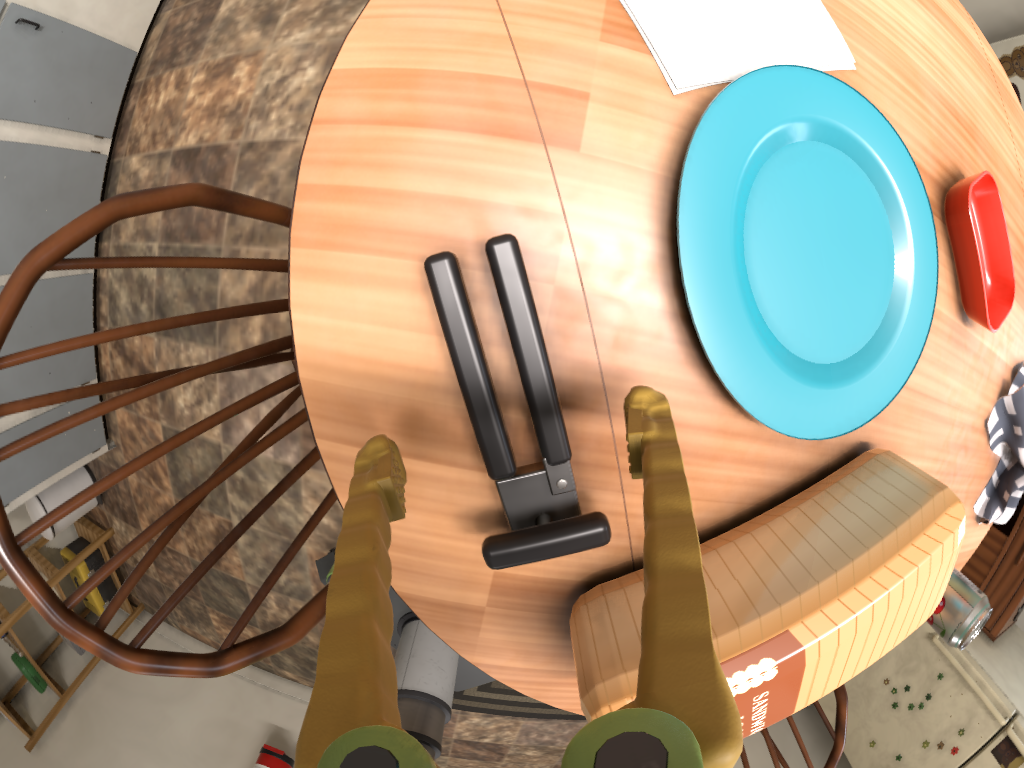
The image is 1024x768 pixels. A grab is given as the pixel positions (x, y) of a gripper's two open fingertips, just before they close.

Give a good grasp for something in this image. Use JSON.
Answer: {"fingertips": [[470, 503], [612, 525]]}

